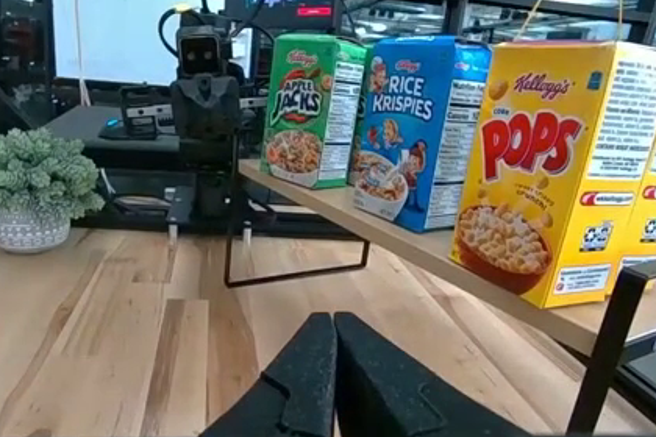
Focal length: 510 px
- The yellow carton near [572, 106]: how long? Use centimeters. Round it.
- 12 centimeters.
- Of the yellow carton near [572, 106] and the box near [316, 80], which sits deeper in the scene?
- The box.
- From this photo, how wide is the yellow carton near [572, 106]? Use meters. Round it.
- 0.08 meters.
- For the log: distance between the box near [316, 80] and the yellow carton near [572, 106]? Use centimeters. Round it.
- 23 centimeters.
